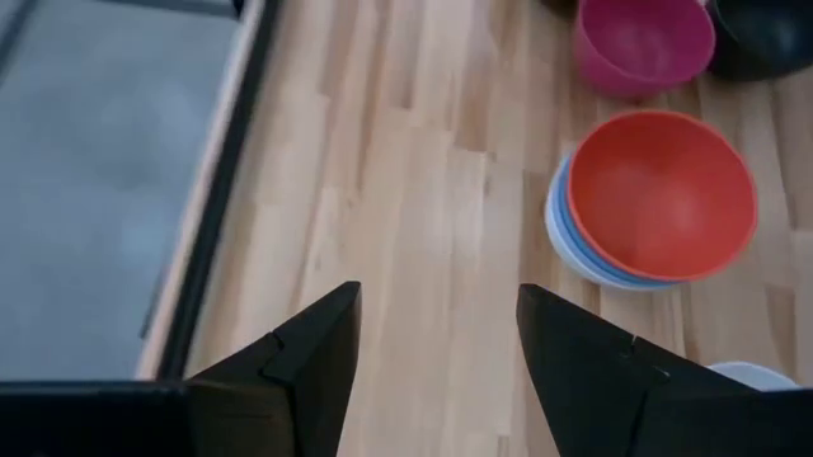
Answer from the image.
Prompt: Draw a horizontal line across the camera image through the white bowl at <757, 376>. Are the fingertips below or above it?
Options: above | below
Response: above

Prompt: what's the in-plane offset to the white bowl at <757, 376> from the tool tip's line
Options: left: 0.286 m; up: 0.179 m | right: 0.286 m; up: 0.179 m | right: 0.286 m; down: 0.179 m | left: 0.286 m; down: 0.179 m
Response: right: 0.286 m; down: 0.179 m

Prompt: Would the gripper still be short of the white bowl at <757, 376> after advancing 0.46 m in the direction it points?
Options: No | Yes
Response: No

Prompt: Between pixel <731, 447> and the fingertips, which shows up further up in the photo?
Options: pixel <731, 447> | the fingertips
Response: the fingertips

